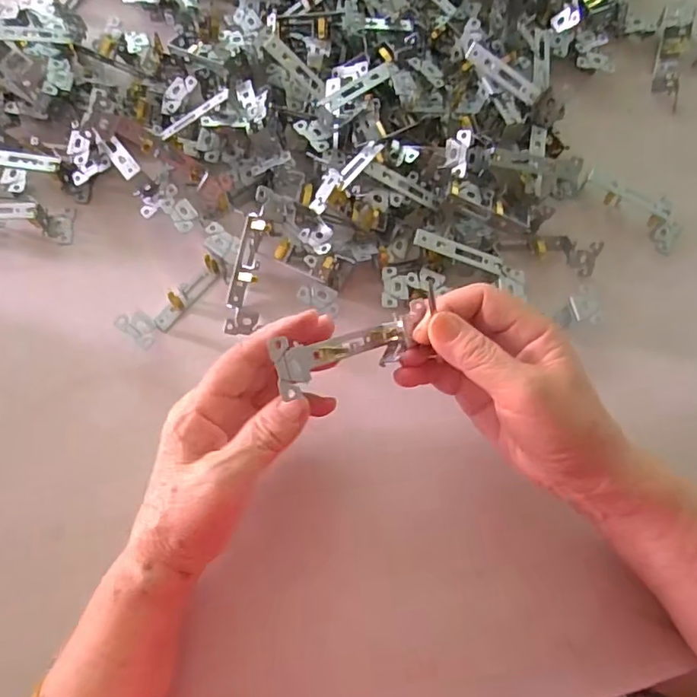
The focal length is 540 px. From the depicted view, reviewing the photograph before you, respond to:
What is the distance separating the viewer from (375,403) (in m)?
0.385

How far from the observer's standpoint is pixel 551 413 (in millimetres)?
283

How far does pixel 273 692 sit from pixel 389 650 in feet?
0.242

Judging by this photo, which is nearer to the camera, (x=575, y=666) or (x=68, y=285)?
(x=575, y=666)

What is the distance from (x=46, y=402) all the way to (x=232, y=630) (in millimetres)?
211

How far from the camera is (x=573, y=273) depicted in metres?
0.431

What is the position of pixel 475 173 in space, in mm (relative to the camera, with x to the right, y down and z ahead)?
(100, -138, 427)

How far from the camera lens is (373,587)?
13.76 inches

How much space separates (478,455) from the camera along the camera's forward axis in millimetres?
371

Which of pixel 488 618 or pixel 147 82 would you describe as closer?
pixel 488 618

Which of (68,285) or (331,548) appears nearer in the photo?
(331,548)

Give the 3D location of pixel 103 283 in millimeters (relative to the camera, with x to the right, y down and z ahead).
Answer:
(-189, -50, 419)

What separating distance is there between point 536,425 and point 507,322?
6.3cm

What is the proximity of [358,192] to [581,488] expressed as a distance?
25.4cm

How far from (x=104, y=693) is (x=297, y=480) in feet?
0.497

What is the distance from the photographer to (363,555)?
35.5 cm

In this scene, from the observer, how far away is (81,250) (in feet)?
1.405

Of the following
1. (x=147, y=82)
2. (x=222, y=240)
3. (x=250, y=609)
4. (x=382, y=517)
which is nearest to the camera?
(x=250, y=609)

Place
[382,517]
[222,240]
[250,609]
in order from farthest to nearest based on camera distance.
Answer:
1. [222,240]
2. [382,517]
3. [250,609]

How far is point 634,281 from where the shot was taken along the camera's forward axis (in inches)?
17.59

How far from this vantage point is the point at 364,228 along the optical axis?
40.6 centimetres

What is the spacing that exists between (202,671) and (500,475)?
0.219 metres

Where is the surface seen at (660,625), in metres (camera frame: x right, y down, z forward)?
(0.197, 0.176, 0.343)
